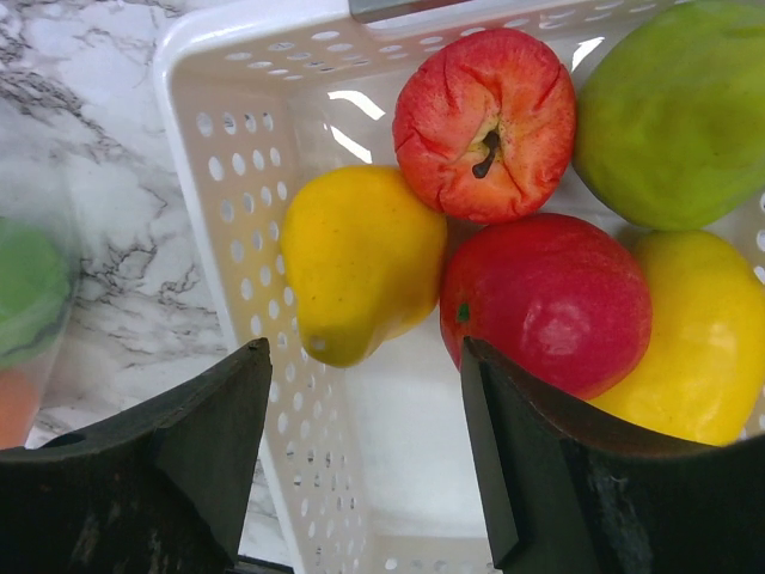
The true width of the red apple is 61 mm.
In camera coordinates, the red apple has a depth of 152 mm.
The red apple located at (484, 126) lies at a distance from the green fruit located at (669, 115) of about 53 mm.
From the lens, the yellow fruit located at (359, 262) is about 163 mm away.
